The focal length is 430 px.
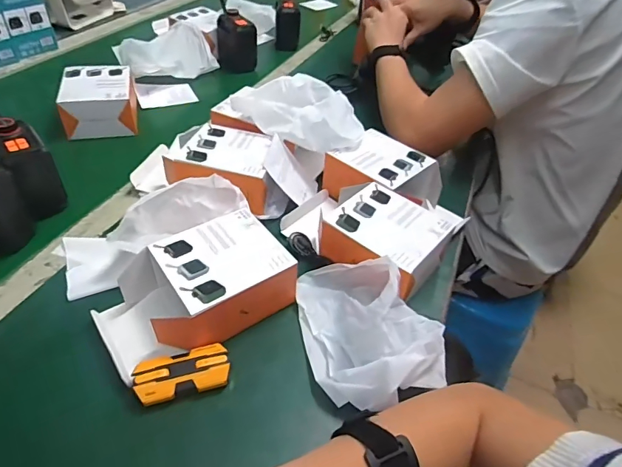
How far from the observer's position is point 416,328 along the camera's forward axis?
40.8 centimetres

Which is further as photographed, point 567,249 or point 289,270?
point 567,249

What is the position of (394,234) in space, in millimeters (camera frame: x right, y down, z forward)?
(87, 1, 443)

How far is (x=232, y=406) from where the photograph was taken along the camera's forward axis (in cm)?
37.1

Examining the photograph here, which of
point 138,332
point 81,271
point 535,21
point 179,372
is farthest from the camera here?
point 535,21

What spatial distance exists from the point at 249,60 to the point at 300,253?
21.49 inches

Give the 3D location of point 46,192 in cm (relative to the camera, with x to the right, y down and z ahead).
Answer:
(-31.4, -4.9, 50.5)

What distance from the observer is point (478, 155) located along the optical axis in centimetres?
77.4

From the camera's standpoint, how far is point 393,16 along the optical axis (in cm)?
79.3

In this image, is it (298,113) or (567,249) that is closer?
(298,113)

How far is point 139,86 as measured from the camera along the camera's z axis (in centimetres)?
75.8

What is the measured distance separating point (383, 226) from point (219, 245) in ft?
0.563

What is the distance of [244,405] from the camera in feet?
1.229

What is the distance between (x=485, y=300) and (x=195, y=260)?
68.7 cm

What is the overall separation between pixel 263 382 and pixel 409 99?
47.8cm

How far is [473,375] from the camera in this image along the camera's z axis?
2.960ft

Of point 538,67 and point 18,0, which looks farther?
point 18,0

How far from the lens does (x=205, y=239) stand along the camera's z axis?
41.7 centimetres

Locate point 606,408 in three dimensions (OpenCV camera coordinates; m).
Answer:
(0.850, 0.503, 1.225)

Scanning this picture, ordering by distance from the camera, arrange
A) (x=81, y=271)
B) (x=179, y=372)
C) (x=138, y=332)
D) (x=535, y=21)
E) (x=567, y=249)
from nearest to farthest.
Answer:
(x=179, y=372)
(x=138, y=332)
(x=81, y=271)
(x=535, y=21)
(x=567, y=249)

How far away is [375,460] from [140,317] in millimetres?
265

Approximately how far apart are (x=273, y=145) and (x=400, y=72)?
1.027ft

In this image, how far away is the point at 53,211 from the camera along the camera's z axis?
514mm
